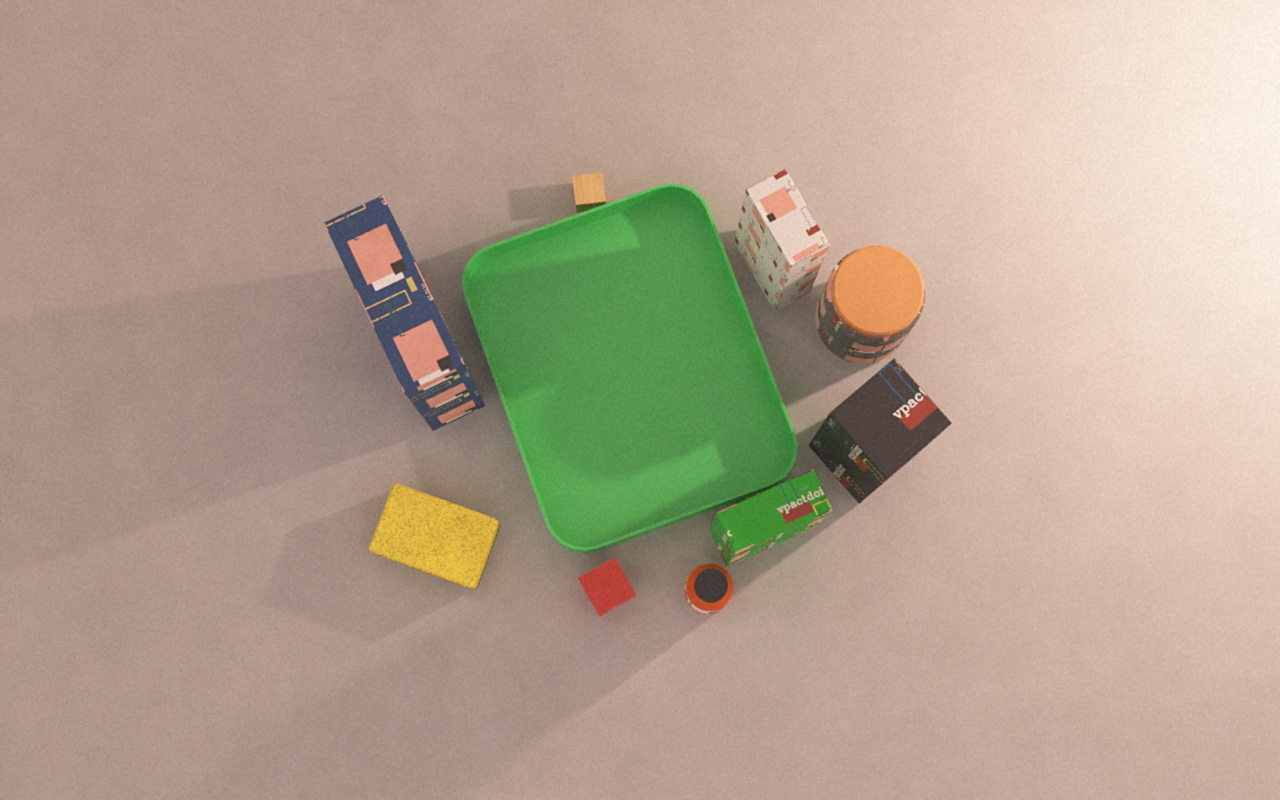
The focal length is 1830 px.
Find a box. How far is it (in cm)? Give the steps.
Pixel: (877, 430)
Edge pixels: (848, 397), (905, 463)
Size in pixels = sqrt((905 - 848)^2 + (463 - 397)^2) = 87 px
True size ≈ 7.3 cm
Depth = focal length * true size / size in pixels = 1830 * 7.3 / 87 = 153.6 cm
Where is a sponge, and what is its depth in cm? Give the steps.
Pixel: (434, 536)
Edge pixels: (381, 516), (488, 555)
Size in pixels = sqrt((488 - 381)^2 + (555 - 516)^2) = 114 px
True size ≈ 10.6 cm
Depth = focal length * true size / size in pixels = 1830 * 10.6 / 114 = 170.2 cm
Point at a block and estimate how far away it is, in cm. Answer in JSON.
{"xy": [607, 587], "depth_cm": 167.9}
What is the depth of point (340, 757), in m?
1.692
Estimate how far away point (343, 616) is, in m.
1.713
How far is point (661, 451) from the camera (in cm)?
173.6
